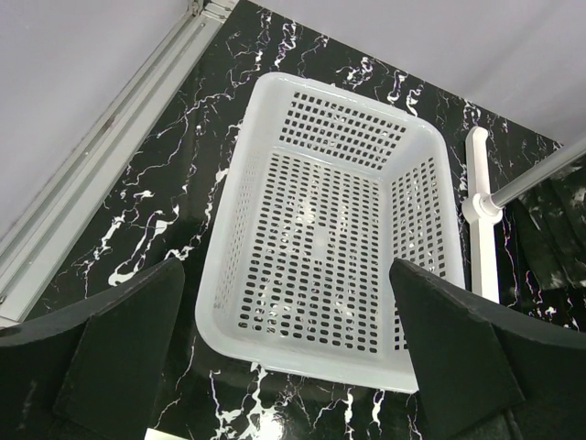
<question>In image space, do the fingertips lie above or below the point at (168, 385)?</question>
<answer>Above</answer>
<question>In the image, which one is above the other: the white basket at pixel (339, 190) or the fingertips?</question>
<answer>The white basket at pixel (339, 190)</answer>
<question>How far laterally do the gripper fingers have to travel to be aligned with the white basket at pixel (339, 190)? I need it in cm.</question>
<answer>Right by 6.5 cm</answer>
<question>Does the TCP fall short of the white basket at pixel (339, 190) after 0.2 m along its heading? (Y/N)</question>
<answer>Y</answer>
